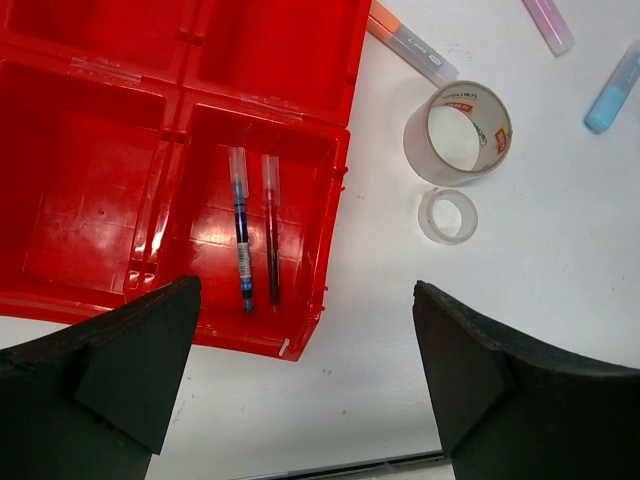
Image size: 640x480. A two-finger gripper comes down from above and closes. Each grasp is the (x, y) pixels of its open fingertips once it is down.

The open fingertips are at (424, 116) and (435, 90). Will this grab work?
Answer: No

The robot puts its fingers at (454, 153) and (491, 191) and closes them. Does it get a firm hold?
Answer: Yes

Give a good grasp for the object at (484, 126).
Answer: [[421, 89], [438, 116]]

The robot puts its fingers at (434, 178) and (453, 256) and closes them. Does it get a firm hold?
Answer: No

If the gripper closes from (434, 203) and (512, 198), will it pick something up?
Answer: No

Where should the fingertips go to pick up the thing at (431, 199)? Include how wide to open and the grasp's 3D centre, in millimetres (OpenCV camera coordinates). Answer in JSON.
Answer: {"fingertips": [[402, 217], [483, 208]], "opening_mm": 83, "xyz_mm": [117, -29, 370]}

